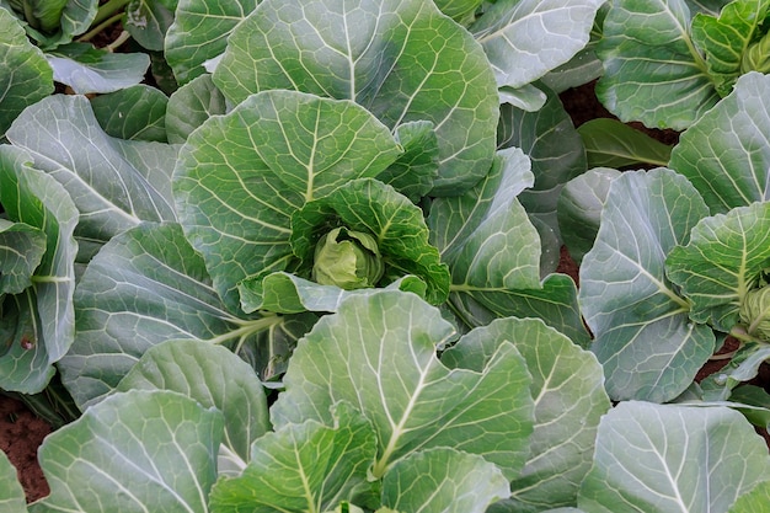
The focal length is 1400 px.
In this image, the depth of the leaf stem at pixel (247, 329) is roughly 1.40 m.
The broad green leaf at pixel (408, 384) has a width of 0.21 m.
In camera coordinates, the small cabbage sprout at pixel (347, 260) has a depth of 1.33 m.
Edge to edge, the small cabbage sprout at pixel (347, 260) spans 0.07 m.
